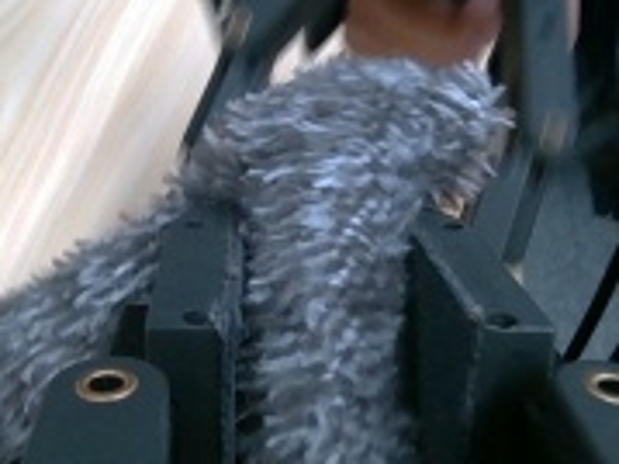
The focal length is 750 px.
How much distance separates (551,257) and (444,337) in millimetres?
1344

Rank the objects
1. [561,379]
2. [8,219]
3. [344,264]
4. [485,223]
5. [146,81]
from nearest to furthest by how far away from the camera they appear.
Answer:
[561,379] → [344,264] → [485,223] → [8,219] → [146,81]

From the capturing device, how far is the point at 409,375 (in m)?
0.09

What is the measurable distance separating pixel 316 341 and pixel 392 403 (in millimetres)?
12

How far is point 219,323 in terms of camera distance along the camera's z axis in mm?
77

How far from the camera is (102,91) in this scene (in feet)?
1.08

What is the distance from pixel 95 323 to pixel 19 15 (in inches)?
11.83

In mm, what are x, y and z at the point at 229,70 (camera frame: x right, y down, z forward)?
(-17, -35, 160)

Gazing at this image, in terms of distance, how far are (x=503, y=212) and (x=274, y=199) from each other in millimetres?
64

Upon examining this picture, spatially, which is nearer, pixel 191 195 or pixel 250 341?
pixel 250 341

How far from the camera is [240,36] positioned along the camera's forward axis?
0.16 meters

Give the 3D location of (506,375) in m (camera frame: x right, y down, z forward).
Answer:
(0.020, 0.014, 0.077)

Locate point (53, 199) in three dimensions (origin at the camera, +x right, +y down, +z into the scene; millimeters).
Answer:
(-99, -13, 282)

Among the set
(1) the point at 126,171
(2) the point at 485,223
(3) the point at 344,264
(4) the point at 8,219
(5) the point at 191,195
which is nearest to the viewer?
(3) the point at 344,264

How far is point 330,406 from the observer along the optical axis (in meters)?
0.08

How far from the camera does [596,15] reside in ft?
0.57

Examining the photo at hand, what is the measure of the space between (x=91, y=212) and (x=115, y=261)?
0.623 ft

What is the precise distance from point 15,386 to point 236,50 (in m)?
0.09

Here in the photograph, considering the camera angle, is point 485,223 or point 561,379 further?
point 485,223

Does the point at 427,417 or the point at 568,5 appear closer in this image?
the point at 427,417

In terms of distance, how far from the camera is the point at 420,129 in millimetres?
115

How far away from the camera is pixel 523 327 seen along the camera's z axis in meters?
0.08

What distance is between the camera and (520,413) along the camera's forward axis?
7.7 cm
